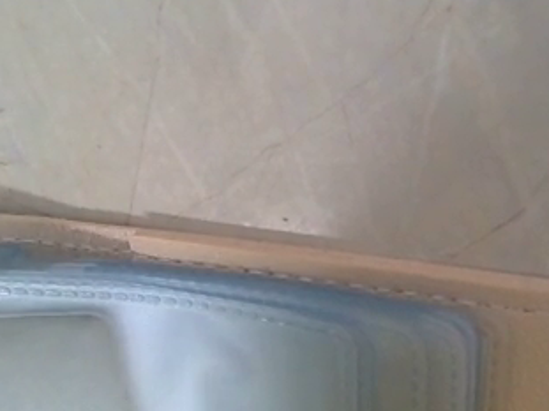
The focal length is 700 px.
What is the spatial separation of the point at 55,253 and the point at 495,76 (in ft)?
0.190

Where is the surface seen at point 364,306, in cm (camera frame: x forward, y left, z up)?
(7.6, -1.0, -1.1)

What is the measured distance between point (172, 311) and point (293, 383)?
0.017m

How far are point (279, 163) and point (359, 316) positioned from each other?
0.063 ft

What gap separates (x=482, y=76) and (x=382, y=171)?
1.4cm

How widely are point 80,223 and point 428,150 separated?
4.6 cm

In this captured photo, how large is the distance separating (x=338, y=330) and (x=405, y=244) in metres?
0.013

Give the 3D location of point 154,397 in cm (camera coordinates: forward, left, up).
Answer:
(8.8, 1.5, -2.5)

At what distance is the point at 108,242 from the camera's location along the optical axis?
0.089m

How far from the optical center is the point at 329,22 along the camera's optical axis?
69 millimetres

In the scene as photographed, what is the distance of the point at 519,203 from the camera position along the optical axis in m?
0.067

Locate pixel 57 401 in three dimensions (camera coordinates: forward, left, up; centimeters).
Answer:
(9.2, 2.9, -2.6)

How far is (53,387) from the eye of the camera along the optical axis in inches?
3.59

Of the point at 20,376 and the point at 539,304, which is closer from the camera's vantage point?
the point at 539,304

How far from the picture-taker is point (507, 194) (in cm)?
6.8

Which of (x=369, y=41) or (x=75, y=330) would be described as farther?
(x=75, y=330)

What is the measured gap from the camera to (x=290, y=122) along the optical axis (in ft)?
0.244

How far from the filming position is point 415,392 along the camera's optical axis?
0.250ft

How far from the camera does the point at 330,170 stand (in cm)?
7.4

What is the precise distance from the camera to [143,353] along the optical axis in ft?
0.286
